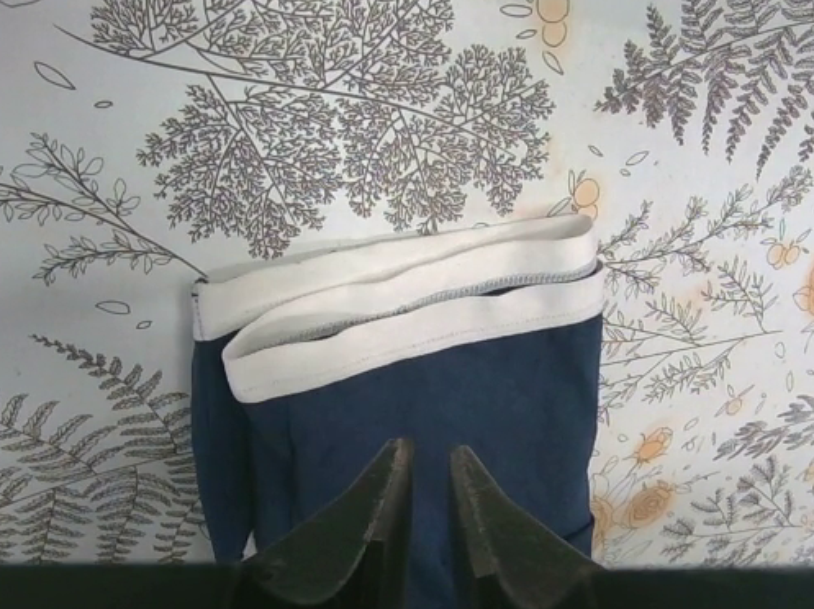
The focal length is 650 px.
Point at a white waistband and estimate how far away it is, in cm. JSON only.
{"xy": [230, 305], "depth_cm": 19.0}
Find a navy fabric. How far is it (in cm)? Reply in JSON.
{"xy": [515, 398], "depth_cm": 23.8}
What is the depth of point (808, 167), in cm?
25.3
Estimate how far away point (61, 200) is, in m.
0.162
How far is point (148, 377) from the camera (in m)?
0.193
